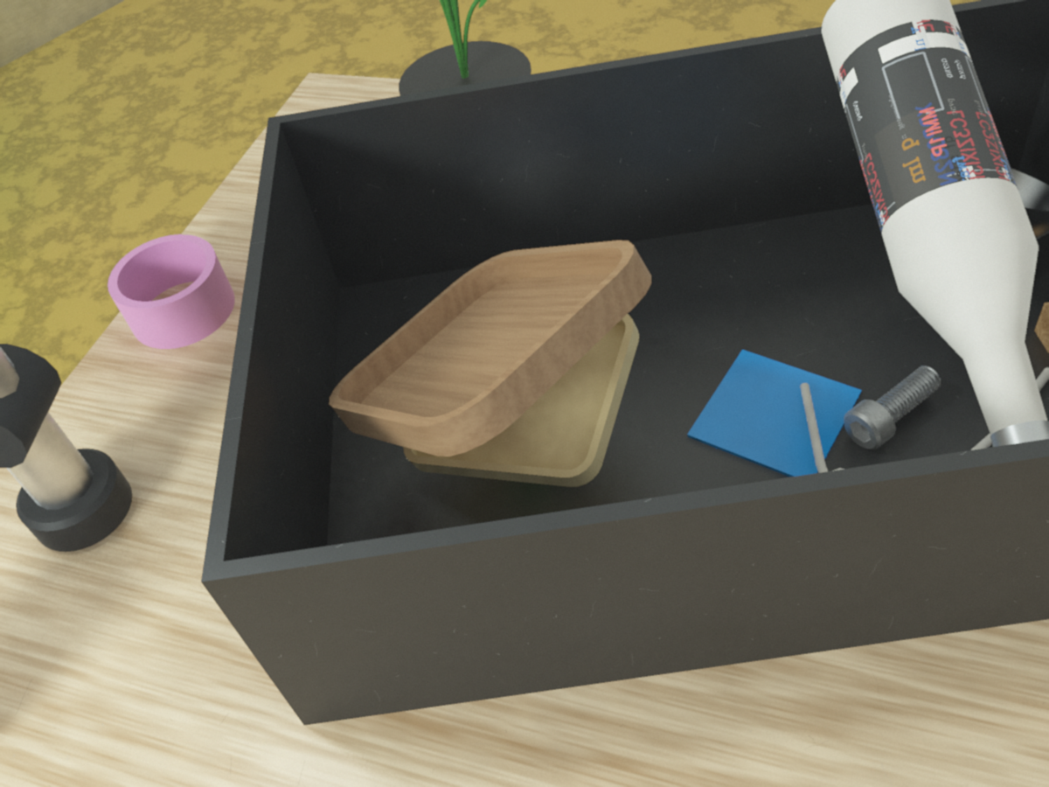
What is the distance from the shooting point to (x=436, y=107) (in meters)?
0.74

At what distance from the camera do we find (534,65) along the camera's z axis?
2251 mm

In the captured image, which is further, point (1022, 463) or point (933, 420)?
point (933, 420)

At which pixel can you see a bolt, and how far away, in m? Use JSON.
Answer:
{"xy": [889, 408], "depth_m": 0.674}

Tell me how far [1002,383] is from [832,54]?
0.779 ft

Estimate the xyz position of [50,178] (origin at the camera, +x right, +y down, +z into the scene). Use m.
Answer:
(-1.043, -0.472, 2.198)

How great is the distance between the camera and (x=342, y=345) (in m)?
0.82

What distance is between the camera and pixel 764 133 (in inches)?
30.89

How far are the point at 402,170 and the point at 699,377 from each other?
0.919 ft

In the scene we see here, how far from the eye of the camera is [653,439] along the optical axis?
2.338 ft

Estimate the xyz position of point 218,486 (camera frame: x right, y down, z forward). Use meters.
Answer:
(-0.159, 0.048, 0.518)

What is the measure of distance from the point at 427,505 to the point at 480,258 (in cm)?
24.9

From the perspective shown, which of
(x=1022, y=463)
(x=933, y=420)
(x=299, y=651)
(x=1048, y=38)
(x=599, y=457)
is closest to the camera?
(x=1022, y=463)

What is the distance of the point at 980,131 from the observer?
563mm

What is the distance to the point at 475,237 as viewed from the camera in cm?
83.6

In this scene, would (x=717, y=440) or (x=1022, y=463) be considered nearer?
(x=1022, y=463)

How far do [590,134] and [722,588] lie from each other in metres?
0.39

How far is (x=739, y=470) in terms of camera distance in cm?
68.5
